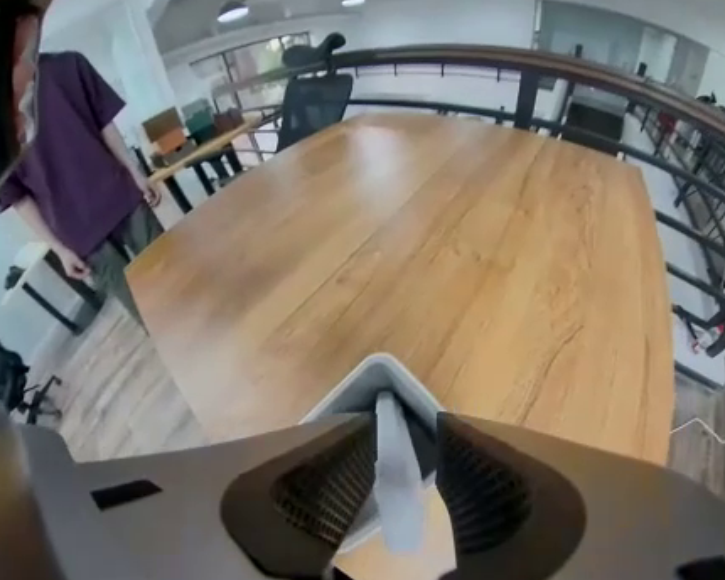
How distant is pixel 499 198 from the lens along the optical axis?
46.9cm

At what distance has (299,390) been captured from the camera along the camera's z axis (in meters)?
0.305

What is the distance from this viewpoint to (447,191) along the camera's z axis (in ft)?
1.669

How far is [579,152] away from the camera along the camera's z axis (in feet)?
1.839

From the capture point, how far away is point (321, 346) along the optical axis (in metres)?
0.337

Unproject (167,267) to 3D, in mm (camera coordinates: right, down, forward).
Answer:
(-449, -50, 528)

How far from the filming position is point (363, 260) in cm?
41.9

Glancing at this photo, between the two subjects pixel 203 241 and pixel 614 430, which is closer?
pixel 614 430

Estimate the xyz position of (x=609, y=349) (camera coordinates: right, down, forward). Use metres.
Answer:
(0.327, 0.084, 0.244)

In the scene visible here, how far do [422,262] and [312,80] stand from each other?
133.8 centimetres

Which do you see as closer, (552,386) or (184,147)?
(552,386)

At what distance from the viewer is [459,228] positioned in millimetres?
430

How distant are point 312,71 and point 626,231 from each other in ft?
4.901

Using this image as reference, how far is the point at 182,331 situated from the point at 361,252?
33.6 centimetres

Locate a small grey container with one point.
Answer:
(373, 380)

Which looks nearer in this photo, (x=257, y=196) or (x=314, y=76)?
(x=257, y=196)

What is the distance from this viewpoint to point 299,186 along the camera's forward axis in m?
0.625

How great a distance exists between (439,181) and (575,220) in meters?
0.309
